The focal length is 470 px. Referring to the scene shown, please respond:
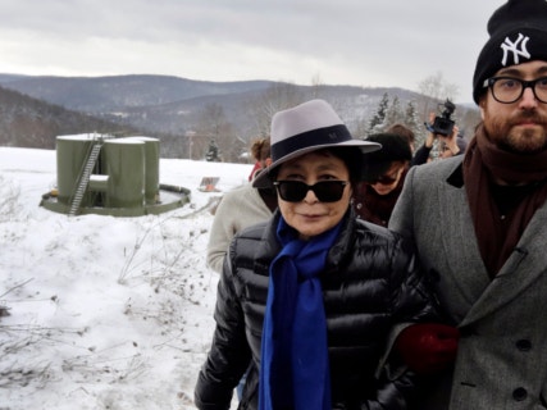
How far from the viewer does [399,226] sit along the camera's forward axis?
207 centimetres

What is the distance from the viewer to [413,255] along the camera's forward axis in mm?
1900

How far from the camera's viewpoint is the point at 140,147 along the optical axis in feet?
92.8

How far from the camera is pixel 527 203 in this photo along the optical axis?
173cm

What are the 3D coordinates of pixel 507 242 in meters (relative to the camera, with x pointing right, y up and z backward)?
(0.87, -0.14, -1.68)

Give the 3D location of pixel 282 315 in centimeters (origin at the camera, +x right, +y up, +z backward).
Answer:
(4, -42, -180)

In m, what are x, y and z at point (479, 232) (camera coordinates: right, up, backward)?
(0.80, -0.11, -1.75)

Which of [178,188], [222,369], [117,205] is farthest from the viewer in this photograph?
[178,188]

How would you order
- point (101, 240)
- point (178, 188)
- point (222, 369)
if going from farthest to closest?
point (178, 188) → point (101, 240) → point (222, 369)

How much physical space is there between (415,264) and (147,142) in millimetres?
29503

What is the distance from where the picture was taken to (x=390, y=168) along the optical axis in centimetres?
362

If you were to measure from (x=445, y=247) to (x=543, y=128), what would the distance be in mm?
574

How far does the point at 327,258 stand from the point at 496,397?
83 centimetres

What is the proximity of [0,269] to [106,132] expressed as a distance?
27.3 meters

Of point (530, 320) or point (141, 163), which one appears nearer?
point (530, 320)

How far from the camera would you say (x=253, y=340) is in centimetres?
203

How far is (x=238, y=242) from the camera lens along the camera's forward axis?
2114 mm

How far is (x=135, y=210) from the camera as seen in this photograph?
28.0m

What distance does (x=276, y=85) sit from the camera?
243 ft

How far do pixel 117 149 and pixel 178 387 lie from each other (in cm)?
2464

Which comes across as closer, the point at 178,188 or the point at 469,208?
the point at 469,208

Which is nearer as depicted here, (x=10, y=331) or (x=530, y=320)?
(x=530, y=320)

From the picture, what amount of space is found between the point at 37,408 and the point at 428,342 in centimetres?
364
